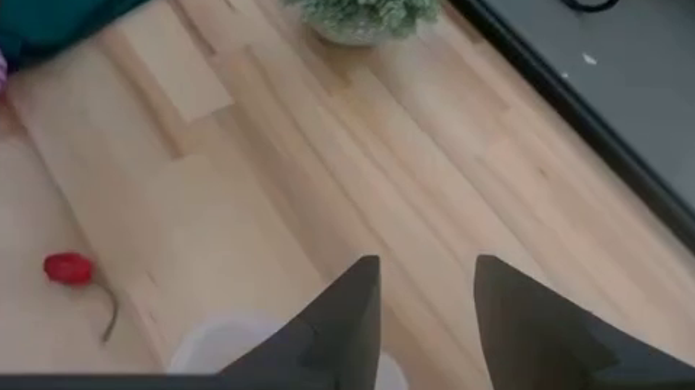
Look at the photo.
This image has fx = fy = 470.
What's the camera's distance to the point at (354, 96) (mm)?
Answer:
409 mm or so.
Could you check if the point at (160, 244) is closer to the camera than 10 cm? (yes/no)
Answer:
No
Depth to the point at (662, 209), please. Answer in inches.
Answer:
Roughly 15.5 in from the viewpoint.
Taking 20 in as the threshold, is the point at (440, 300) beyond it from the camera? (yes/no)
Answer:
No
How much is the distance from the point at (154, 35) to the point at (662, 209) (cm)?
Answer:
46.3 cm or so.
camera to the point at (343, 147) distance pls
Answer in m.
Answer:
Around 0.382 m.
